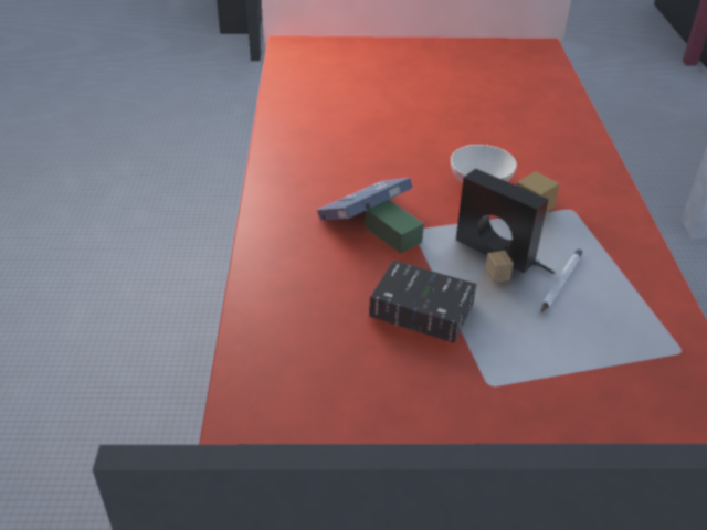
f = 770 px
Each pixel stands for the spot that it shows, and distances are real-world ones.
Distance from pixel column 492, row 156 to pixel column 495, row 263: 27 centimeters
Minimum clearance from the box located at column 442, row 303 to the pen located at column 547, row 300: 8 centimeters
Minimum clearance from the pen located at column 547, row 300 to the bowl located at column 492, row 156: 15 centimeters
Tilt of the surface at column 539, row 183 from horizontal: 0 deg
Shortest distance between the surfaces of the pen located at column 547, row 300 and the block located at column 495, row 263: 5 centimeters
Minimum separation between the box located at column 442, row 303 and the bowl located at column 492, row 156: 22 centimeters
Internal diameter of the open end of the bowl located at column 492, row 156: 10 centimeters
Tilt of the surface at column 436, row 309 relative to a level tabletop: 1 deg
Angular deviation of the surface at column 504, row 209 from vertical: 0 deg
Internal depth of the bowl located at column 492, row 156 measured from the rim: 4 centimeters
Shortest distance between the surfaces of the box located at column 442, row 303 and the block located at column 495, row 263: 5 centimeters
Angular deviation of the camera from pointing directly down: 50 deg
